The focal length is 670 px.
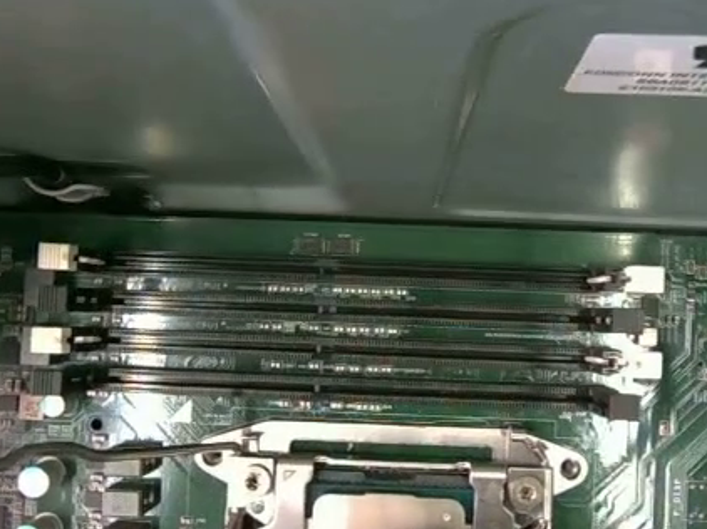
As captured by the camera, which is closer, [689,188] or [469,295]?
[689,188]

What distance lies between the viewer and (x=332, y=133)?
0.348ft

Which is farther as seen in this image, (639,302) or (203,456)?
(203,456)

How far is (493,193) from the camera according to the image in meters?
0.14

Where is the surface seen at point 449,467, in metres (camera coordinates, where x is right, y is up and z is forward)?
(0.025, -0.052, 0.166)

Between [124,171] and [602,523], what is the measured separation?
148mm

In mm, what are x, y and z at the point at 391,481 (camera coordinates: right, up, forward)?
(10, -55, 167)

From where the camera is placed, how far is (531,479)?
0.536ft

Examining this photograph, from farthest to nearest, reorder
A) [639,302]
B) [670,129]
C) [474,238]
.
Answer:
1. [474,238]
2. [639,302]
3. [670,129]

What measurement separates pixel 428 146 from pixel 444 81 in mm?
30

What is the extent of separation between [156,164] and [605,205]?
99mm

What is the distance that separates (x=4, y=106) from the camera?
110mm

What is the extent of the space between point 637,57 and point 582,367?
114mm

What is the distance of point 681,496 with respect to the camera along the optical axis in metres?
0.17

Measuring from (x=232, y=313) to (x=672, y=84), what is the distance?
128 millimetres

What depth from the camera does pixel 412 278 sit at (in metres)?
0.17

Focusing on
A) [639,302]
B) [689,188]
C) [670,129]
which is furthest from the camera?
[639,302]

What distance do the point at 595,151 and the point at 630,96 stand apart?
1.01 inches

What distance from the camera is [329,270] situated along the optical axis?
17.6cm

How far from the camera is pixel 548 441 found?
17.0cm

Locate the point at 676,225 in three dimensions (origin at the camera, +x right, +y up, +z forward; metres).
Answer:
(0.080, 0.010, 0.160)

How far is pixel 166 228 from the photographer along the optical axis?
181 mm

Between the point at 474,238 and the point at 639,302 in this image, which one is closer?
the point at 639,302
